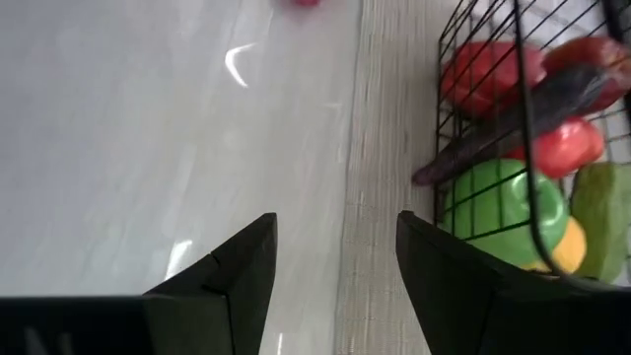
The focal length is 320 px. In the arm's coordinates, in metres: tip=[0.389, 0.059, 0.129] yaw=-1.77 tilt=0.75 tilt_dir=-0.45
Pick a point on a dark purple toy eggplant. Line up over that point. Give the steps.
Dark purple toy eggplant: at (568, 90)
Where the gripper would land: (284, 268)
Gap right in the picture ≈ 0.196 m
Gap up in the picture ≈ 0.125 m
Picture right, in the arm's axes = (cos(yaw), sin(yaw)) = (cos(-1.77), sin(-1.77)) = (-0.198, -0.980)
Picture up, in the arm's axes = (-sin(yaw), cos(yaw)) = (0.980, -0.198)
Move = gap right × picture right + gap up × picture up = 0.196 × (-0.198, -0.980) + 0.125 × (0.980, -0.198) = (0.084, -0.217) m
Target = tip + move = (0.389, 0.059) + (0.084, -0.217) = (0.473, -0.158) m
Length of the move = √(0.084² + (-0.217)²) = 0.233 m
Lined up before the move (within 0.02 m)? 0.233 ≥ 0.02, so no
